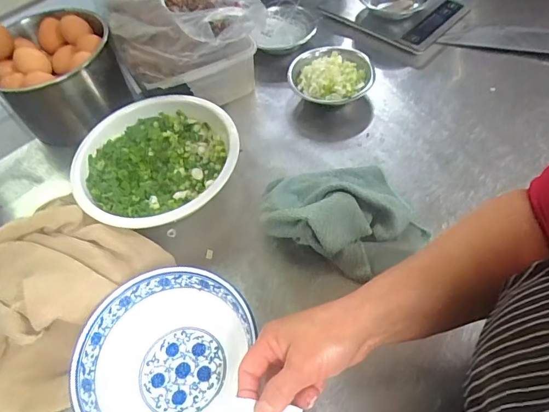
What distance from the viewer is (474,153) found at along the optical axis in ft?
1.86

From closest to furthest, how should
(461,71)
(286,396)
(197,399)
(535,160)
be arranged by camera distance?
(286,396) → (197,399) → (535,160) → (461,71)

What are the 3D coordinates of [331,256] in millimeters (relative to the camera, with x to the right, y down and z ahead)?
(67, 59, 501)

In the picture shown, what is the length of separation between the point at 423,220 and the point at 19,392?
502 millimetres

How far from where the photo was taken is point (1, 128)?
0.74m

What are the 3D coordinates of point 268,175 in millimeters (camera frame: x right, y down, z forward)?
(-8, -43, 589)

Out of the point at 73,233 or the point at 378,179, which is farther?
the point at 378,179

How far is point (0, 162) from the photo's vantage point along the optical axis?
0.68m

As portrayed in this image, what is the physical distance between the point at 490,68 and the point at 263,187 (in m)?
0.42

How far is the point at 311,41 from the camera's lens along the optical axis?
73.2 centimetres

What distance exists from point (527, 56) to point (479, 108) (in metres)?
0.15

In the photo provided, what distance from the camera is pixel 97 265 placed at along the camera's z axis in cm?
48.6

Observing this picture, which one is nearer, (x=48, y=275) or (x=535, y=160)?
(x=48, y=275)

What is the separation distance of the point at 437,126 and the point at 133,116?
44.5 cm

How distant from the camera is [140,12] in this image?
62.9 cm

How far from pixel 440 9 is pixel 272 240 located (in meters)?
0.54

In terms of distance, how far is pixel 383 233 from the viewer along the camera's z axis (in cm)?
51.1

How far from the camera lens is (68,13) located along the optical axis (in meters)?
0.68

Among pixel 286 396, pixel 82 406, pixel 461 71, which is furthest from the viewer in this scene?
pixel 461 71

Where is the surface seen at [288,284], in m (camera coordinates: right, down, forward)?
(0.017, 0.094, 0.510)

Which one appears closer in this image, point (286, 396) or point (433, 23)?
point (286, 396)

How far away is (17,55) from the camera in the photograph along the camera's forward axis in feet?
2.08

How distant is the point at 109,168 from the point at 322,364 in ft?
1.35
